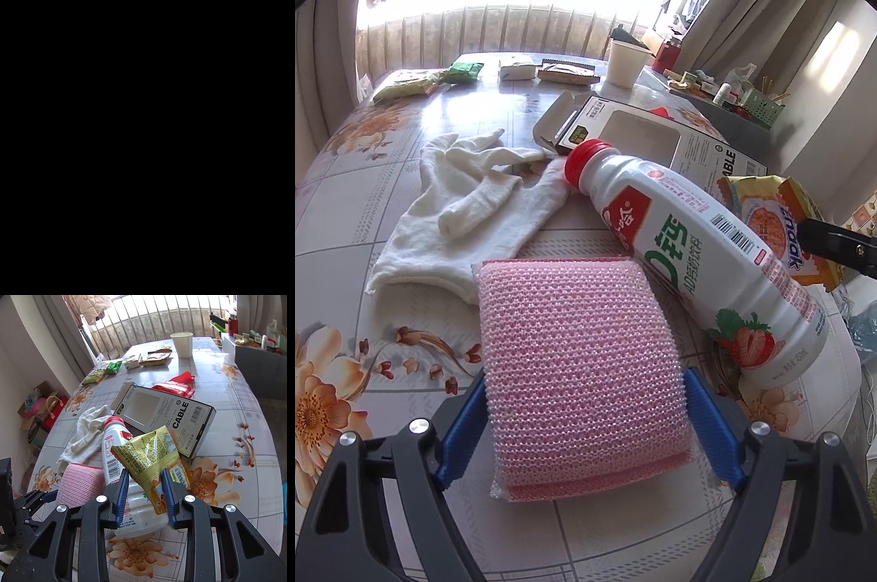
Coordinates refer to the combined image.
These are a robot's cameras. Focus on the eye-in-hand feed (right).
- how far away is the bottle at (703, 250) from the plain off-white glove at (460, 210)
Answer in cm. Answer in a sentence.
- Going straight from the plain off-white glove at (460, 210) to the bottle at (703, 250) covers 13.7 cm.
- Is the sponge at (581, 380) more remote from the camera than the point at (778, 195)?
- No.
- Given the bottle at (703, 250) and the point at (419, 142), return the one farther from the camera. Answer in a sentence.
- Comparing the bottle at (703, 250) with the point at (419, 142), the object at greater depth is the point at (419, 142).
- Which one's further back, the plain off-white glove at (460, 210) or the point at (643, 336)? Answer in a sentence.
- Of the plain off-white glove at (460, 210) and the point at (643, 336), the more distant from the viewpoint is the plain off-white glove at (460, 210).
- What's the distance from my viewpoint to the point at (794, 195), in cm? Answer in a sentence.
- The picture puts the point at (794, 195) at a depth of 12.2 cm.
- Estimate depth: the point at (573, 335). Answer in cm. Answer in a sentence.
- The point at (573, 335) is at a depth of 10.6 cm.
- How far do you reckon the point at (794, 195) is from the sponge at (581, 380), in cm? Answer in a sentence.
- The actual distance between the point at (794, 195) and the sponge at (581, 380) is close to 15.7 cm.
- Let me know the depth of the point at (432, 153). Answer in cm. Answer in a sentence.
- Relative to the camera, the point at (432, 153) sits at a depth of 17.4 cm.
